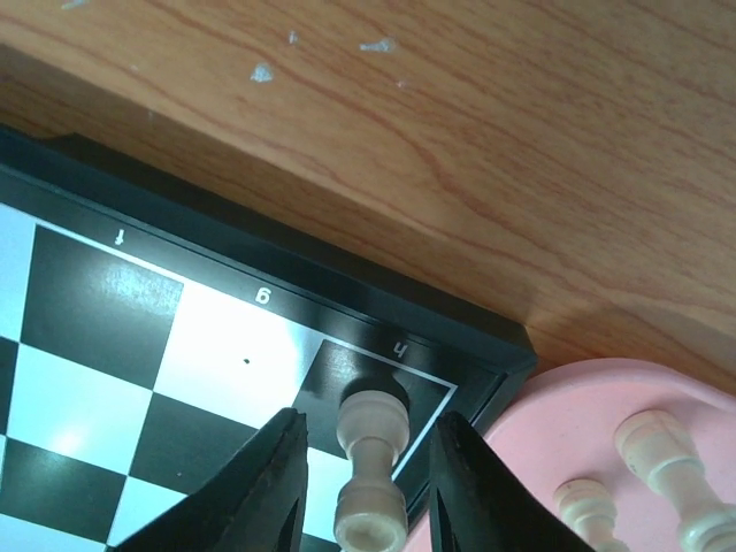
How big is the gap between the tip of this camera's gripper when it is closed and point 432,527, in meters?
0.021

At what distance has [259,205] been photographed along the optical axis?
10.4 cm

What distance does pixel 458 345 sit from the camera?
9.9 cm

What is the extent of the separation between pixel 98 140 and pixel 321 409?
7.9 centimetres

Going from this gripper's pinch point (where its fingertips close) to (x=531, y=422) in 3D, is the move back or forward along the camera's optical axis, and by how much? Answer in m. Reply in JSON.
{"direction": "forward", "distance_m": 0.027}

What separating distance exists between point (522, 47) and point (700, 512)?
10.6 cm

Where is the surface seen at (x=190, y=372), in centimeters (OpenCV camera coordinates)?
(-4.1, 2.2, 10.4)

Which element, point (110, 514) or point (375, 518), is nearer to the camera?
point (375, 518)

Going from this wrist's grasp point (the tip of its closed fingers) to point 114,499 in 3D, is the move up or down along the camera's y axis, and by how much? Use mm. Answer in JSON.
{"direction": "down", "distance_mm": 28}

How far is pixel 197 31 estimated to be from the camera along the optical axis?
9.0 cm

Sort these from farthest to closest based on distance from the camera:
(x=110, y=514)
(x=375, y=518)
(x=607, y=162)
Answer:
(x=110, y=514), (x=607, y=162), (x=375, y=518)

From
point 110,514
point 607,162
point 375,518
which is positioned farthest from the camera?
point 110,514

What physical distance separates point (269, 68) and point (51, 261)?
0.200 feet

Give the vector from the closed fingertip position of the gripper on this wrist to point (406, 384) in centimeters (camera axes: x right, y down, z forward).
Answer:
(0.8, -0.9, 0.8)

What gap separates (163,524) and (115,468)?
0.082 meters

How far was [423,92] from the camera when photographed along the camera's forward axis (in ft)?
0.305

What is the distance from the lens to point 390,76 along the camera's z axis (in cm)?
9.2

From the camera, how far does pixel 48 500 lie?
12.4 cm

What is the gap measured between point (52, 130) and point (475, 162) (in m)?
0.094

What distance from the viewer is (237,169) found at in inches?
3.97

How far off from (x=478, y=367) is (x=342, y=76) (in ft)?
0.227

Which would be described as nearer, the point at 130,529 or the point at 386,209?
the point at 386,209

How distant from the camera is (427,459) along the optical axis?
0.113 m

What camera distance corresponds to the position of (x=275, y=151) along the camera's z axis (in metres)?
0.099

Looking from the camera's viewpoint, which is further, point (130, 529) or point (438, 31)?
point (130, 529)

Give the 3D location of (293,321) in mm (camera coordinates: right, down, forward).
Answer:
(-16, 10, 97)

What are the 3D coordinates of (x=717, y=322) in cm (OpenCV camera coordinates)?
(8.8, 1.2, 11.2)
